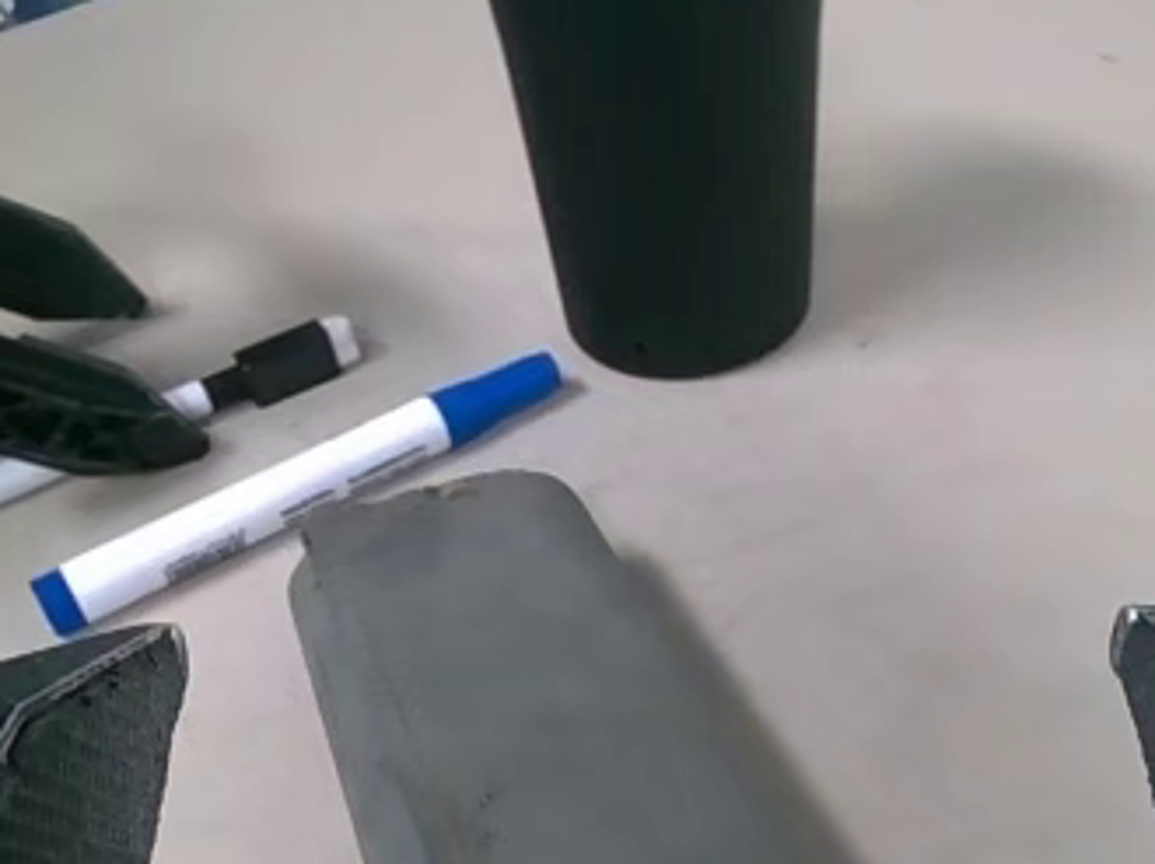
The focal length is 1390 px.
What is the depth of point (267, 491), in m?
0.298
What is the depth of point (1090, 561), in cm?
25.4
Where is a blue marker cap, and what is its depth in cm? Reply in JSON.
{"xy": [477, 404], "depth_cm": 31.3}
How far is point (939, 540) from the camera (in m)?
0.267
